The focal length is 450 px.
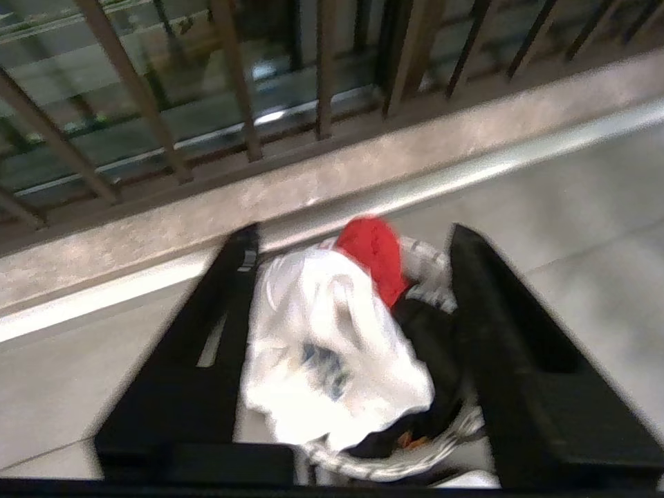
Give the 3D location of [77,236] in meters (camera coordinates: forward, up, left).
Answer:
(0.800, 0.022, 0.465)

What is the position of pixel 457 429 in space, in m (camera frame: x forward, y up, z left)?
(0.652, -0.262, -0.181)

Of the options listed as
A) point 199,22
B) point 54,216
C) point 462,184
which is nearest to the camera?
point 199,22

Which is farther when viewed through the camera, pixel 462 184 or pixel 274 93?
pixel 462 184

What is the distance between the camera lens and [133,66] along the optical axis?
54.6 cm

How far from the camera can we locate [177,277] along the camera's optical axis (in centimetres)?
99.3

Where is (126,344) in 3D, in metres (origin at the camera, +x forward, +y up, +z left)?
(1.011, -0.220, 0.472)

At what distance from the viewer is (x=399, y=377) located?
1.964 ft

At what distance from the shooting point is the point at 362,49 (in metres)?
0.67

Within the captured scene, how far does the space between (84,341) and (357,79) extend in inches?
32.52

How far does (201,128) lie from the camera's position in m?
0.71

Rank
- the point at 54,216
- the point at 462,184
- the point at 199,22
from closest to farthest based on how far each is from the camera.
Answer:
the point at 199,22
the point at 54,216
the point at 462,184

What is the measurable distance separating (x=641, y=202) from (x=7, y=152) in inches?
54.42

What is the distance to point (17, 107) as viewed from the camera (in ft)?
1.70

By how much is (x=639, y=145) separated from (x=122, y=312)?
140.5cm

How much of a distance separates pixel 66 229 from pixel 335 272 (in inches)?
19.98

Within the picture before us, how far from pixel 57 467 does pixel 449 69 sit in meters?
1.12

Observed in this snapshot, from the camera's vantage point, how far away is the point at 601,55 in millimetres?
901

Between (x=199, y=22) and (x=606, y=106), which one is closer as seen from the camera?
(x=199, y=22)

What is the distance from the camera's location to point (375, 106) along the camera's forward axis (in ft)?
2.65

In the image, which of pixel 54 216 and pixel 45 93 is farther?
pixel 54 216

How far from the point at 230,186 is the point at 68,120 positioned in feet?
1.00

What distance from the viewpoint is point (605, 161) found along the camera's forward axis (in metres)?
1.22
